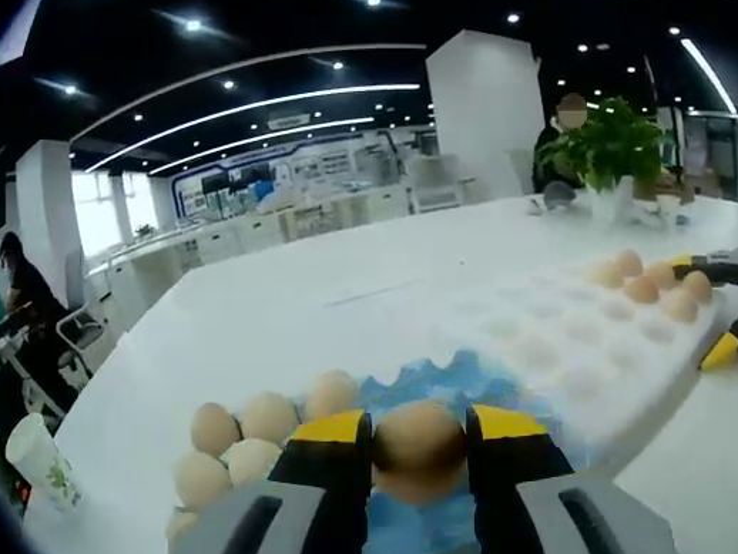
The picture puts the white foam egg tray at (569, 351) at a depth of 0.19 m.
Taking depth into account, the tan egg at (418, 453) and the white foam egg tray at (569, 351) are 0.17 m apart.
In this image, the depth of the white table at (298, 301) is roughly 0.49 m.
Measured point to point, the white table at (298, 301) and the spot at (552, 259) are 0.44 m apart.
From the lens, the tan egg at (418, 453) is about 0.09 m away.
